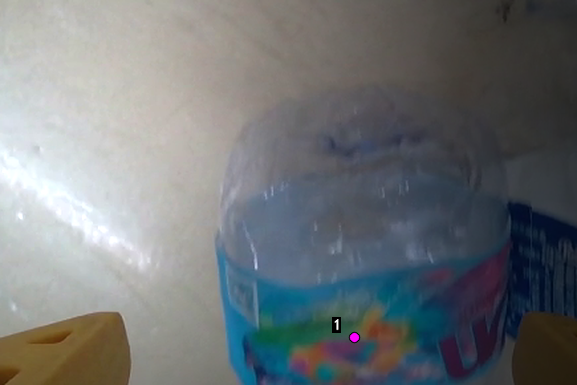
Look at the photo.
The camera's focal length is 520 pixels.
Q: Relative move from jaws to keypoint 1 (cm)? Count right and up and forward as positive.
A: [0.7, -1.6, 1.5]
